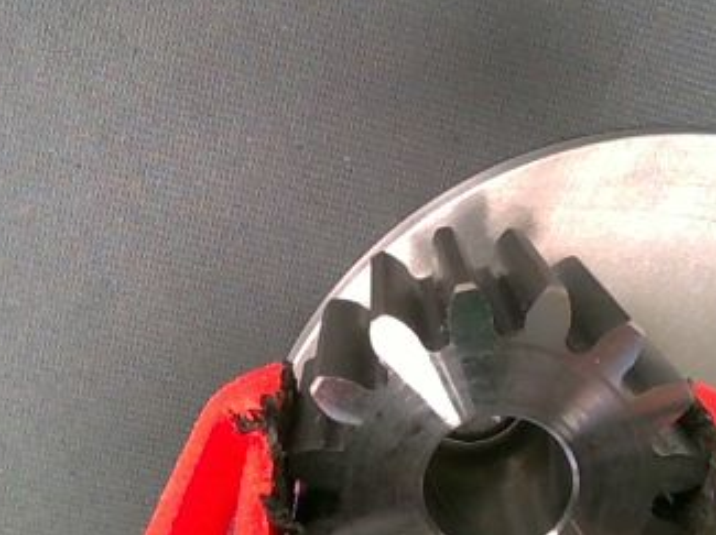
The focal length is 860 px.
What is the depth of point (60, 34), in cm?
12.5
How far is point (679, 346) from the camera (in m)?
0.132
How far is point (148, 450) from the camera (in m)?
0.136
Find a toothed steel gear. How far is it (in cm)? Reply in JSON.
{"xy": [487, 450], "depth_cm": 9.1}
